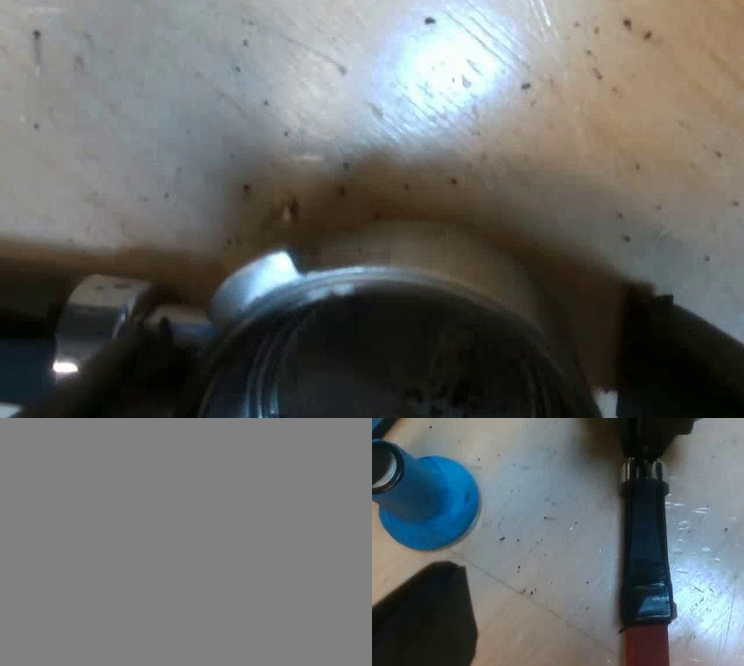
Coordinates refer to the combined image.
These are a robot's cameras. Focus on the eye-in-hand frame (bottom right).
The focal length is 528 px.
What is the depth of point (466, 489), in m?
0.275
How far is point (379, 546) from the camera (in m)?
0.281
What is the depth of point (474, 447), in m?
0.299
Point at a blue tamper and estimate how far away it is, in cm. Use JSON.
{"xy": [424, 503], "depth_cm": 24.9}
